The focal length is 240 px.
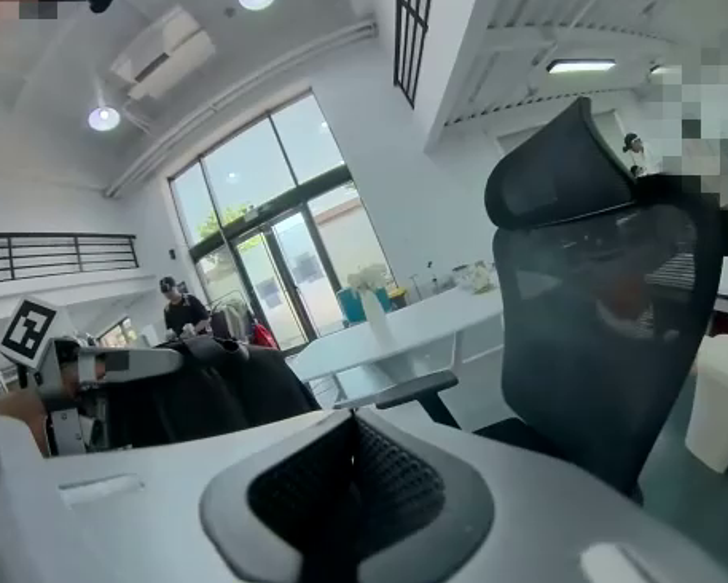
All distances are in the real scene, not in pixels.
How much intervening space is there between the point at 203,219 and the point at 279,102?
107.72 inches

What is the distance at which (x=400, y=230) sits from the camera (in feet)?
12.15

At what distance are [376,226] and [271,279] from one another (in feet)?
7.03

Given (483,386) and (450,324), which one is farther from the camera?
(483,386)

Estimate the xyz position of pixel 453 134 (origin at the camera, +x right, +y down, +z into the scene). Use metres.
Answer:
(1.445, -2.509, 3.366)

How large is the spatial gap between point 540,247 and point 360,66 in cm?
483.2

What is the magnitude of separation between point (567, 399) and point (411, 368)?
826mm

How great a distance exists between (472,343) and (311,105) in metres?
4.72

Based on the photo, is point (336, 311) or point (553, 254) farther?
point (336, 311)

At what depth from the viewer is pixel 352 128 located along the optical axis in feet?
11.63

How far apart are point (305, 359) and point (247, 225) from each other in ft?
12.79

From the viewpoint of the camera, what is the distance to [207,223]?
4.23 m

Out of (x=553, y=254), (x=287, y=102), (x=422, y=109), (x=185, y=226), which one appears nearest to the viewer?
(x=553, y=254)

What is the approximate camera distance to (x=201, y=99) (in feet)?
9.87

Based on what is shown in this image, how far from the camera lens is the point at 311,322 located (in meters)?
4.31

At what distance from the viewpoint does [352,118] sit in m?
3.52

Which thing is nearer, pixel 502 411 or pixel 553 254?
pixel 553 254

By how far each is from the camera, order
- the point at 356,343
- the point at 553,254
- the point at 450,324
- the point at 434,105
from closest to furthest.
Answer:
the point at 553,254 < the point at 450,324 < the point at 356,343 < the point at 434,105

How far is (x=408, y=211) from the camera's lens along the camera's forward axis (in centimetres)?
364.4

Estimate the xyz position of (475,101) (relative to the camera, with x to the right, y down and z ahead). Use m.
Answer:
(1.593, -2.677, 2.727)

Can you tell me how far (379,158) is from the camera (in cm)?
357.6

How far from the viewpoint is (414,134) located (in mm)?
3439

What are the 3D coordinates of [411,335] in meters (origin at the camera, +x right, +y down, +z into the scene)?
(0.179, 0.164, 0.887)
